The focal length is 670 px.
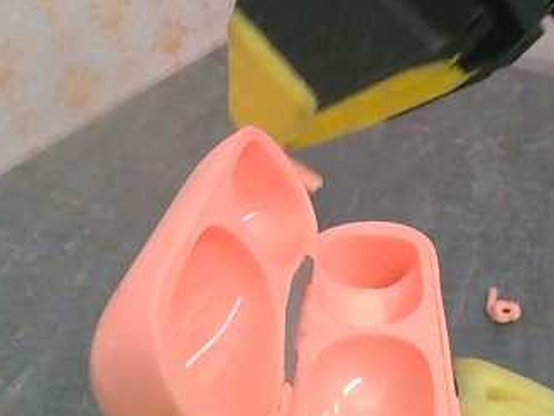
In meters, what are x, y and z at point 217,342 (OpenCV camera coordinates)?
(-0.006, 0.014, 0.073)

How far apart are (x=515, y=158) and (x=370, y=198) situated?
0.148 meters

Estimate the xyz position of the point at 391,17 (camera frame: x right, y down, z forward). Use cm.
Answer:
(2.7, -4.5, 15.3)

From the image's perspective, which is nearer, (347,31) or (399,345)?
(399,345)

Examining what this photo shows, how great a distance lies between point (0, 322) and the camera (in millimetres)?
524

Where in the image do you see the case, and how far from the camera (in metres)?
[358,399], 0.080 metres

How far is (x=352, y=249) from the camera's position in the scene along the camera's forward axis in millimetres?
110

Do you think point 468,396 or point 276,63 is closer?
point 468,396

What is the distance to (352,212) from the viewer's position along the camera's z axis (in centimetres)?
57.0

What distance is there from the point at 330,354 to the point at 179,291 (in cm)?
2.4

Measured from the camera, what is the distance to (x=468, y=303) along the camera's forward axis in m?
0.472

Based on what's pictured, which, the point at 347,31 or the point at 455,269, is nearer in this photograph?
the point at 347,31

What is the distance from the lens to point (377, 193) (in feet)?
1.925

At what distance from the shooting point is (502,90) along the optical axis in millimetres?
703

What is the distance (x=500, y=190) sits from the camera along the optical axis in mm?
566

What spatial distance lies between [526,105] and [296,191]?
62.8 cm

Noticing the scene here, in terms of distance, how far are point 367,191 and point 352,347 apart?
1.680ft

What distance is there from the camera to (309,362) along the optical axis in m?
0.082
